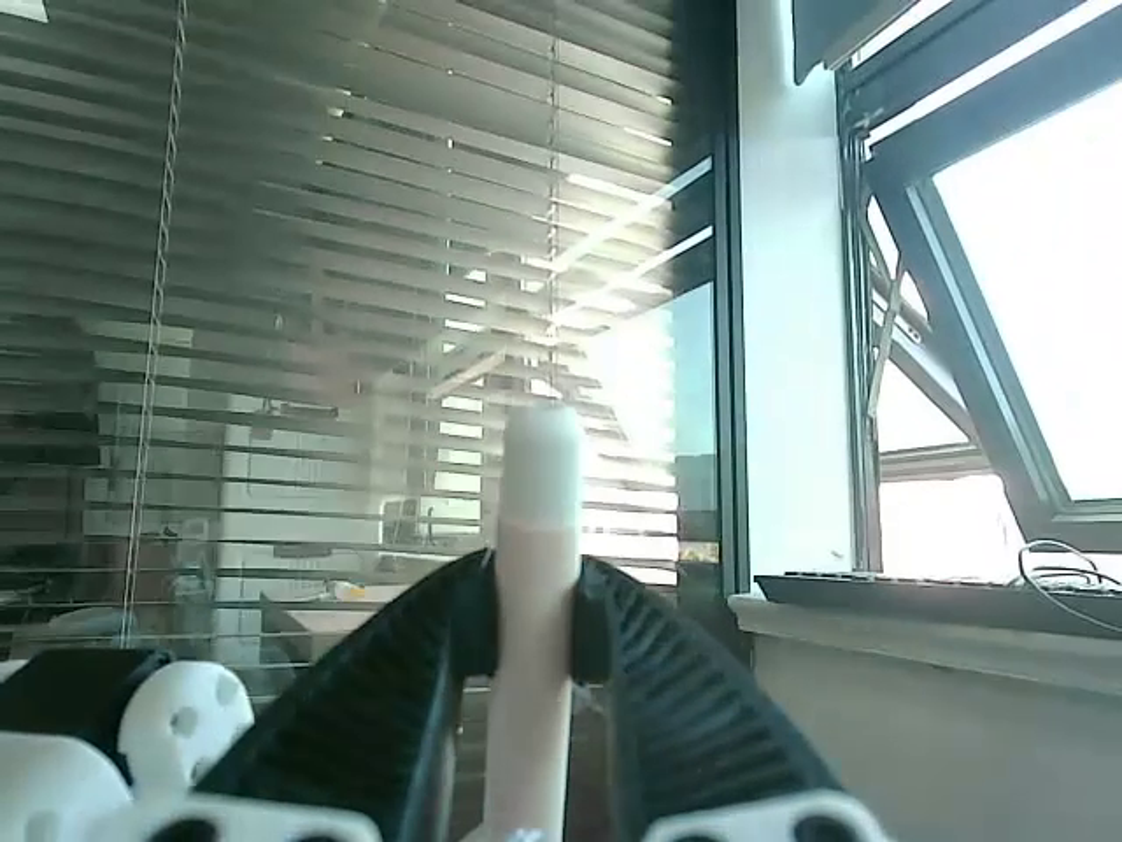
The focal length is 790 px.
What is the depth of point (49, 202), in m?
0.56
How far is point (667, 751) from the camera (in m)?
0.09
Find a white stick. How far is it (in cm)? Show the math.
Pixel: (537, 581)
Edges: (498, 622), (570, 626)
Size in the image = sqrt((570 - 498)^2 + (626 - 622)^2) = 72 px
Real size ≈ 1.1 cm
Depth = focal length * real size / size in the image = 790 * 1.1 / 72 = 12.1 cm
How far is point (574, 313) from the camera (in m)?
0.75
